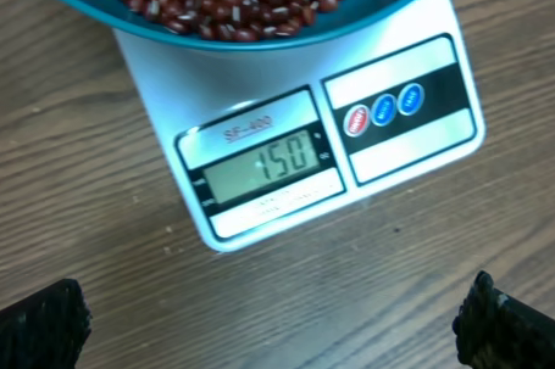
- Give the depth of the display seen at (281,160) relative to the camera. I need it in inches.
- 7.5in
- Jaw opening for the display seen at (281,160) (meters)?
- 0.018m
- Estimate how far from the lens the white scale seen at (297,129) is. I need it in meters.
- 0.188m
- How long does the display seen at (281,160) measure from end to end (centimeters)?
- 5.2cm
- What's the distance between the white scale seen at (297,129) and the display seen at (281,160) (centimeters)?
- 1.6cm
